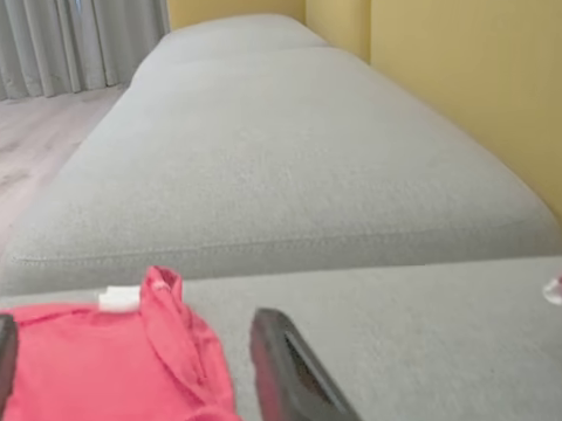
Checking: how far is the surface at <341, 181> from my camera right now? Answer in cm.
60.6 centimetres.
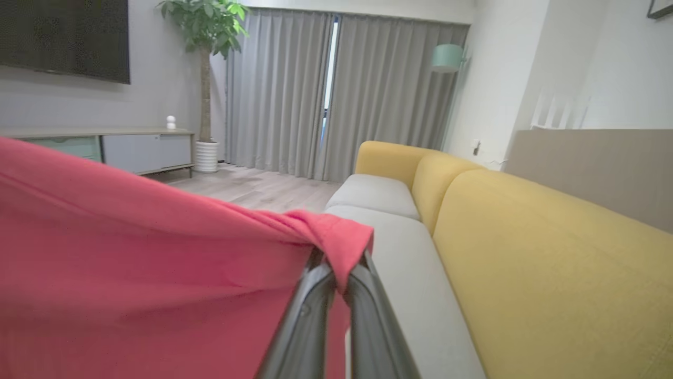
Checking: how far is the surface at <65, 131> from my camera right now? Answer in cm.
161.9 centimetres.
